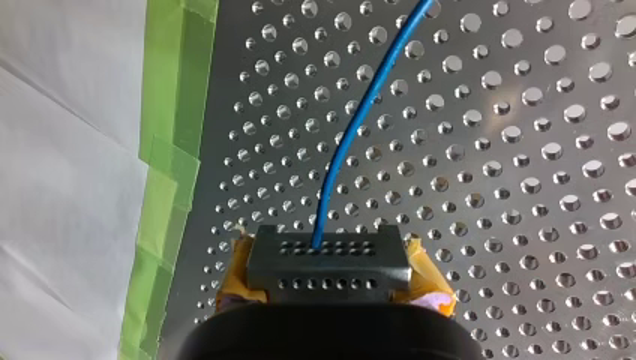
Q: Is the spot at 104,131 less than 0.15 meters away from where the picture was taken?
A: No
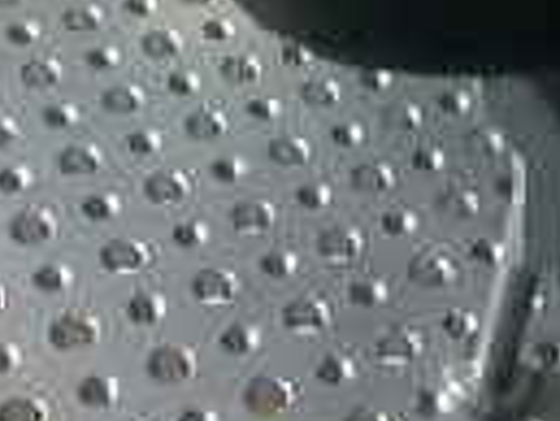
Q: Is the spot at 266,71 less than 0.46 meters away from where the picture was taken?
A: Yes
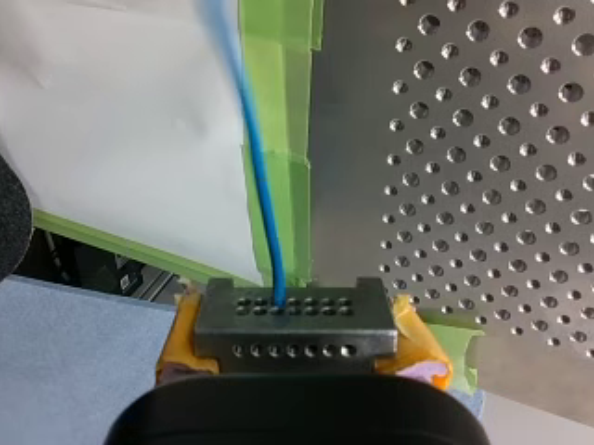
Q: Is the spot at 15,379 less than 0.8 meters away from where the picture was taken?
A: Yes
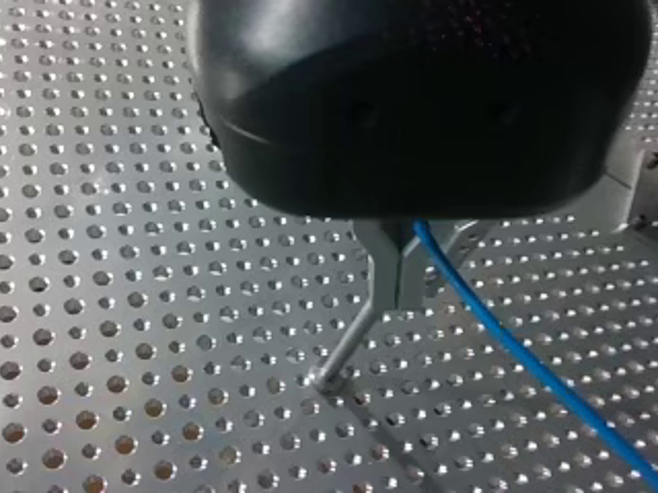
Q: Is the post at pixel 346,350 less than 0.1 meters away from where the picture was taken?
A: No
